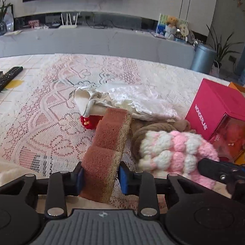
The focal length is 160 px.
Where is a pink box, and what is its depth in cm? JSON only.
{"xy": [223, 111], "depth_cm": 19.1}
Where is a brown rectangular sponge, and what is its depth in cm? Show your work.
Position in the image: (106, 140)
Edge pixels: (87, 149), (121, 158)
Apparent size = sqrt((121 - 87)^2 + (158 - 149)^2) = 35 px
Actual size: about 3.2 cm
Depth = focal length * actual size / apparent size = 160 * 3.2 / 35 = 14.6 cm
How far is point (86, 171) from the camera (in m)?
0.13
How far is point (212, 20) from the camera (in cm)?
132.3
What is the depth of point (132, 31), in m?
1.51
